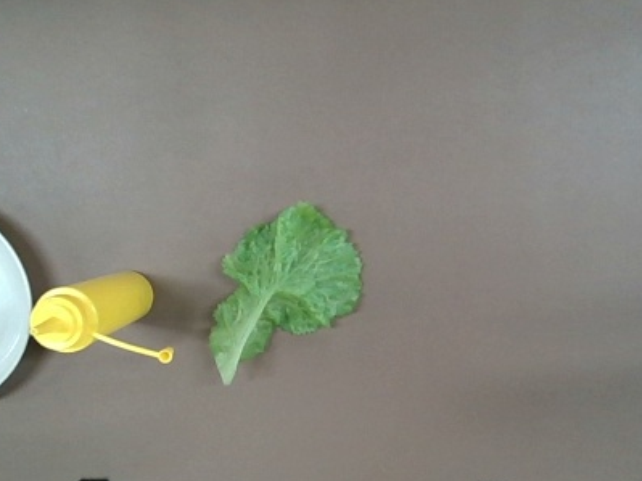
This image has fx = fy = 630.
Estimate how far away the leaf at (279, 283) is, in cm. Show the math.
Actual size: about 14.1 cm
Edge pixels: (216, 320), (350, 243)
Apparent size = sqrt((350 - 216)^2 + (320 - 243)^2) = 155 px
Depth = focal length * actual size / apparent size = 630 * 14.1 / 155 = 57.3 cm
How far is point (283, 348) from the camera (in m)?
0.589
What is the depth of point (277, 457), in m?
0.600
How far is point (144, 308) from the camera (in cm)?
55.7
